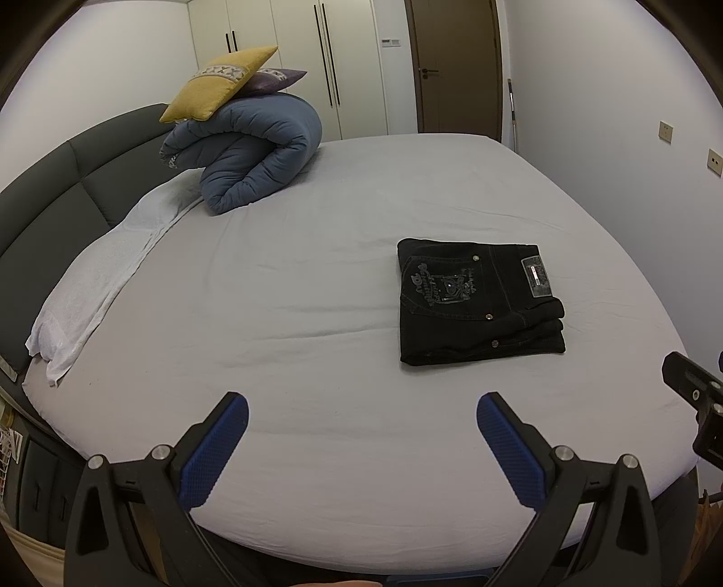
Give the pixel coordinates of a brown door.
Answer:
[456,68]

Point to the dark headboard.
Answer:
(67, 181)

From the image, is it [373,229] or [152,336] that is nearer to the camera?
[152,336]

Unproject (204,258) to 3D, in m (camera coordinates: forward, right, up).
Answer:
(0.607, -0.388, 0.133)

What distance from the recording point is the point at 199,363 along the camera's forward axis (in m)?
0.379

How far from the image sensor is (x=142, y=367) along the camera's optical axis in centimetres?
38.4

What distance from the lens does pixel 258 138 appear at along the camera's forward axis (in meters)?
0.767

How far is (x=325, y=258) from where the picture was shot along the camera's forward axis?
0.523 meters

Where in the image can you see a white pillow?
(94, 276)

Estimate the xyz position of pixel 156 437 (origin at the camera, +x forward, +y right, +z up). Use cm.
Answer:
(28.9, -29.2, -18.0)

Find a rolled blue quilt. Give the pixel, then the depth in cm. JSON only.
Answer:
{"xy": [252, 154], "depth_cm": 79.4}

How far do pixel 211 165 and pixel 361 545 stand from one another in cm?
111.8

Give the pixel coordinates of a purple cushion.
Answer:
[275, 79]

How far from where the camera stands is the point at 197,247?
2.168 feet

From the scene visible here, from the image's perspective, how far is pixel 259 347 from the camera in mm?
389

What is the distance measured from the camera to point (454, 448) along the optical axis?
0.840ft

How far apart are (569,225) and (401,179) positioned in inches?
19.91

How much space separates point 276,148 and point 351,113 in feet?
5.395

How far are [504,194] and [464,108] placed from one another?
2225 mm

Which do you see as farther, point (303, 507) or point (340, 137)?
point (340, 137)

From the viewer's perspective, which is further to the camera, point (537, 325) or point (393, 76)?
point (393, 76)

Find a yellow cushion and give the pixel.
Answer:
(216,86)

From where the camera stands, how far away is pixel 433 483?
0.234m
